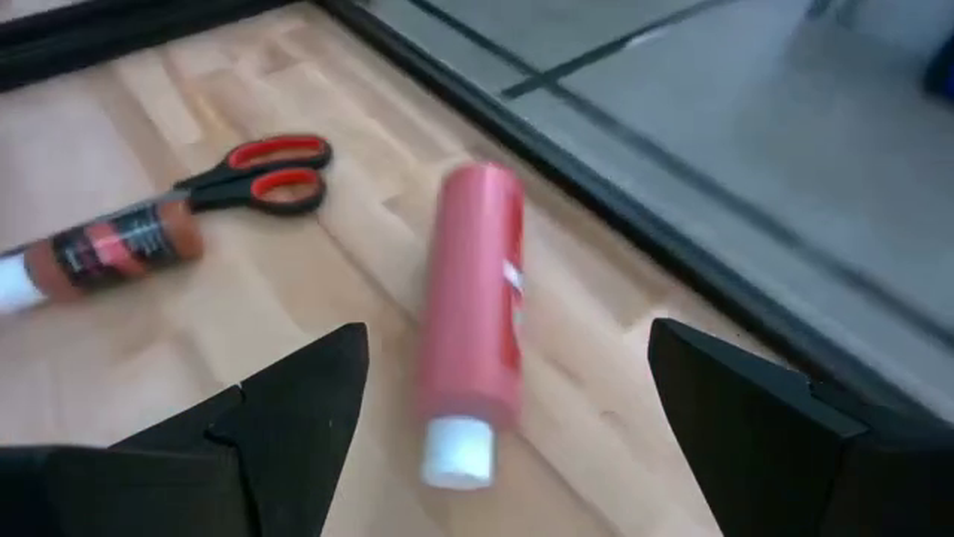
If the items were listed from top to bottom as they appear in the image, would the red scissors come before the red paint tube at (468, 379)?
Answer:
Yes
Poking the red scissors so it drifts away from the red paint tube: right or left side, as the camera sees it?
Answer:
Right
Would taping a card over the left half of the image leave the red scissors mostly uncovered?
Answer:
No
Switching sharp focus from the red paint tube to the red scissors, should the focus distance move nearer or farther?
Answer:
Farther
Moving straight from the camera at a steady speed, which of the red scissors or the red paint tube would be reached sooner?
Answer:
The red paint tube
